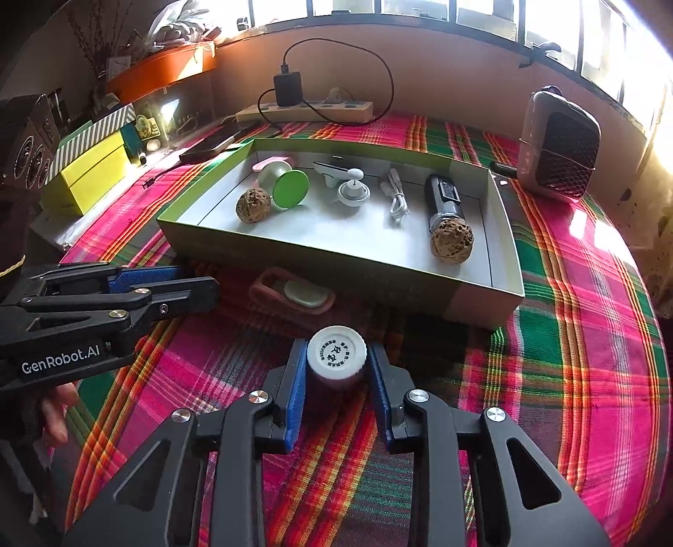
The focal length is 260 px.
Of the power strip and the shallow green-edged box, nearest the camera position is the shallow green-edged box.
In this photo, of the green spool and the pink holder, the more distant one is the green spool.
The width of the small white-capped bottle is 0.026 m.
